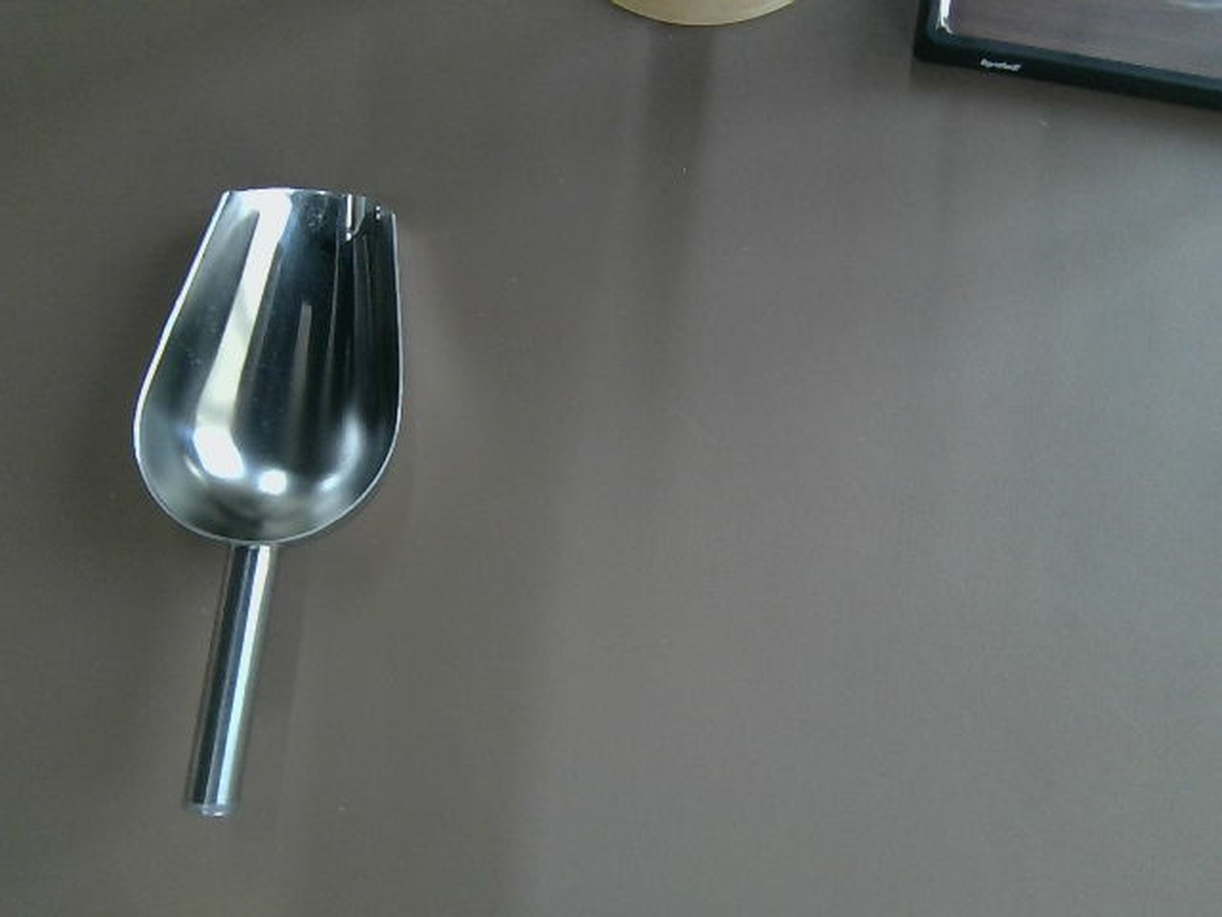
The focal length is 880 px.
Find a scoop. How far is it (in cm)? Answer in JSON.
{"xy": [277, 383], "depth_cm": 34.4}
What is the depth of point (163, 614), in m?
0.361
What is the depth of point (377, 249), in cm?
35.2
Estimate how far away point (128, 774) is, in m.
0.360
